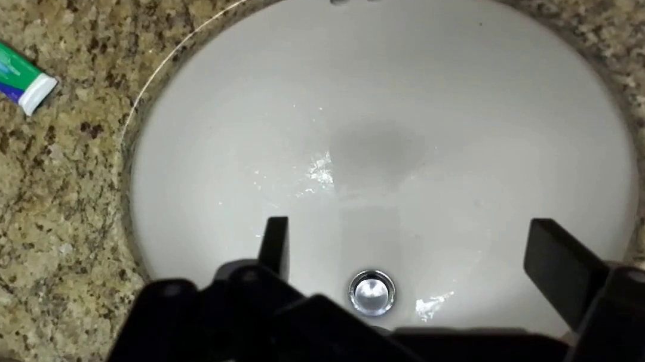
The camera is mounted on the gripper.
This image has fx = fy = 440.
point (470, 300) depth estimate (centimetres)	33.8
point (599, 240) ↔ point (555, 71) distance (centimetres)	13.2
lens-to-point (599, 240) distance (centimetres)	32.7
